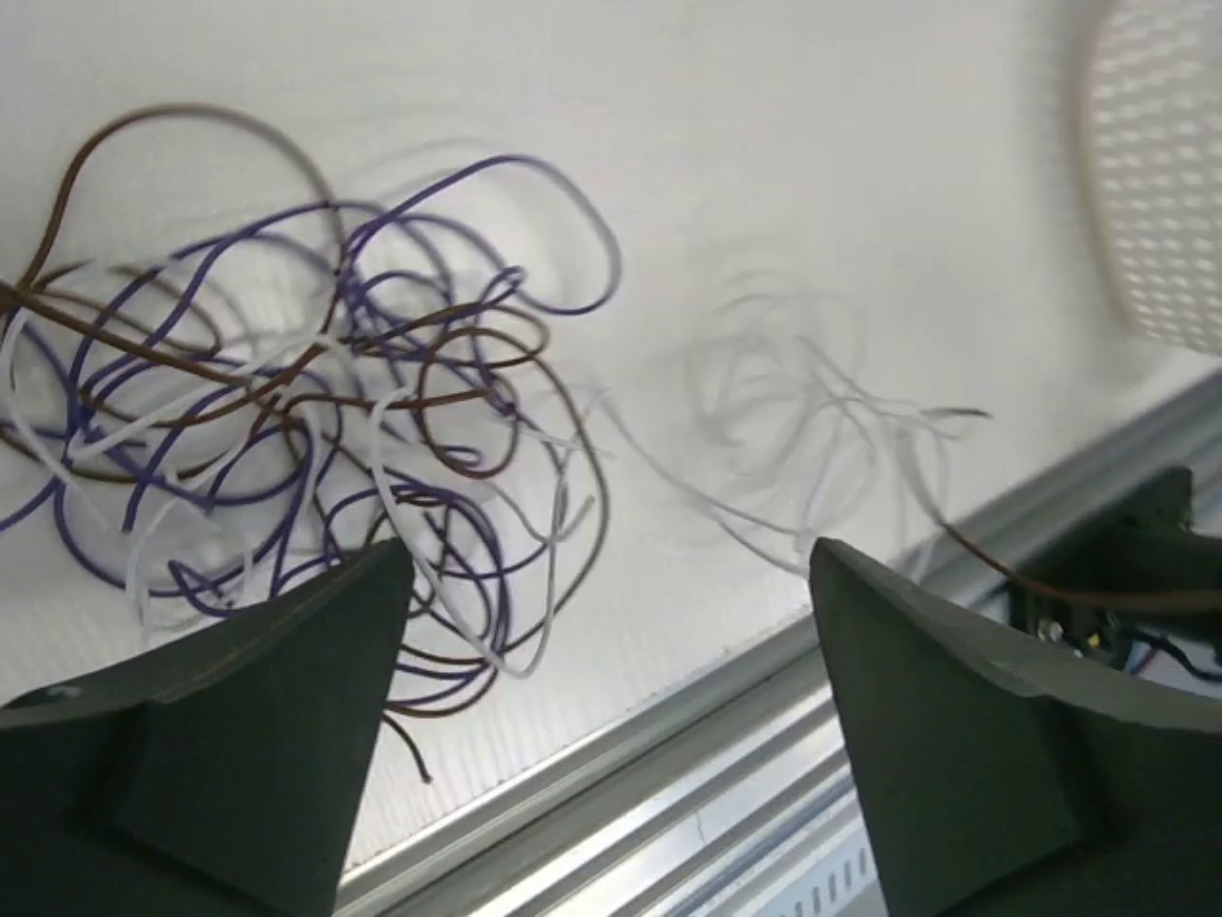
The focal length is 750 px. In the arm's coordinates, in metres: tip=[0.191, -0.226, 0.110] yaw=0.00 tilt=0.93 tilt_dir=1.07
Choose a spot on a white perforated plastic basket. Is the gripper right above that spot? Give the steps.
White perforated plastic basket: at (1152, 132)
Spot straight below the gripper: (444, 499)
Gap right in the image ~ 0.314 m
Gap up in the image ~ 0.148 m
Image right, in the arm's axes = (cos(yaw), sin(yaw)) = (cos(0.00), sin(0.00)) = (1.000, 0.000)
Image up, in the arm's axes = (-sin(yaw), cos(yaw)) = (0.000, 1.000)
Move = gap right * image right + gap up * image up = 0.314 * (1.000, 0.000) + 0.148 * (0.000, 1.000) = (0.314, 0.148) m
Goal = tip + move = (0.191, -0.226) + (0.314, 0.148) = (0.505, -0.078) m
Distance to move = sqrt(0.314**2 + 0.148**2) = 0.347 m
Lined up (within 0.02 m)? 0.347 >= 0.02, so no
